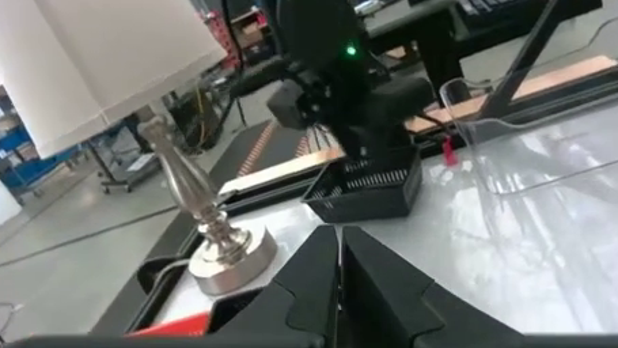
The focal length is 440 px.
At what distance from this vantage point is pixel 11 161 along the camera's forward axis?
4.549m

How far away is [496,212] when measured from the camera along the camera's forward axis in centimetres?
50.5

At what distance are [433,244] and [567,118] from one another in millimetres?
281

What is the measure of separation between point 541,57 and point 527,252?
1.118ft

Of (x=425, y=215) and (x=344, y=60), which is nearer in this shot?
(x=344, y=60)

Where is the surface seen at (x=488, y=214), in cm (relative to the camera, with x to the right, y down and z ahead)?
(20.6, 4.6, 51.1)

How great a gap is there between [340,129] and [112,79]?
0.232 meters

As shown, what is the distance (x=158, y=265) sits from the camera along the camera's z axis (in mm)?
693

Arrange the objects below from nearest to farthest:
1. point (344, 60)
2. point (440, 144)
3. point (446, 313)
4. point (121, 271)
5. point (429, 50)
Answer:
point (446, 313)
point (344, 60)
point (440, 144)
point (429, 50)
point (121, 271)

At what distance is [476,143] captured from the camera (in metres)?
0.533

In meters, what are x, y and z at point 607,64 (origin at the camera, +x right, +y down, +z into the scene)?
(0.399, -0.146, 0.590)

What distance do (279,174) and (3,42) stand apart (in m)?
0.534

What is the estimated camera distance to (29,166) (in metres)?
4.675

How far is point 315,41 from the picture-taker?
0.360m

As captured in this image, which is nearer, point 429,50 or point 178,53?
point 178,53

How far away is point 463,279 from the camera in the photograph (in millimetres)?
440

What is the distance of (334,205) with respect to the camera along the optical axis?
61.9 centimetres

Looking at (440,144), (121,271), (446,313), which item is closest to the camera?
(446,313)

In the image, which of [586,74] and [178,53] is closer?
[178,53]

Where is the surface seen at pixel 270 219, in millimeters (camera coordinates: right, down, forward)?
(-63, 75, 730)

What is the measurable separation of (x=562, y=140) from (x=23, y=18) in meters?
0.625

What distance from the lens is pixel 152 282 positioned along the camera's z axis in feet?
2.237

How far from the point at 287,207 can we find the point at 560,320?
0.459 metres
